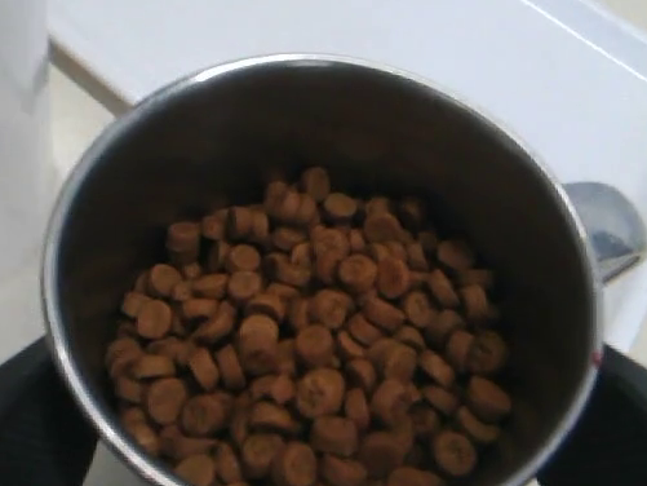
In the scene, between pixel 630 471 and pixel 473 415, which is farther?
pixel 473 415

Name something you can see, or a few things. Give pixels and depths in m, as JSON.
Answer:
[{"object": "tray", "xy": [328, 1], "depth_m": 0.267}]

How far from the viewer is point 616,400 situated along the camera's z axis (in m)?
0.091

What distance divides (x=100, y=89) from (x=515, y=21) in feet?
0.640

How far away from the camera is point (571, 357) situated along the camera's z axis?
10.2cm

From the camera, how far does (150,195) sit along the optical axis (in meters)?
0.118

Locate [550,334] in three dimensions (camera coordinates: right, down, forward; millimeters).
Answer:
(38, 15, 110)

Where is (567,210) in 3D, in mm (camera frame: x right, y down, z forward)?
(40, -6, 109)

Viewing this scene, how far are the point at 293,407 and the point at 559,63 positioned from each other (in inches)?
9.51

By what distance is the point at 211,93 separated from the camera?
113 millimetres

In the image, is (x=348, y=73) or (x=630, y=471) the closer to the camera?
(x=630, y=471)

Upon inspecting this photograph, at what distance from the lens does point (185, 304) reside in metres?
0.118

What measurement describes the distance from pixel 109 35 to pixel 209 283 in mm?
139

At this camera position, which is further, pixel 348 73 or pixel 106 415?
pixel 348 73

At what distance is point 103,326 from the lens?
4.56 inches

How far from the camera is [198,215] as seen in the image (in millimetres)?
132

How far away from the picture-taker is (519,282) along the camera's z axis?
0.396 feet

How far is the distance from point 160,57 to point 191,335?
139mm
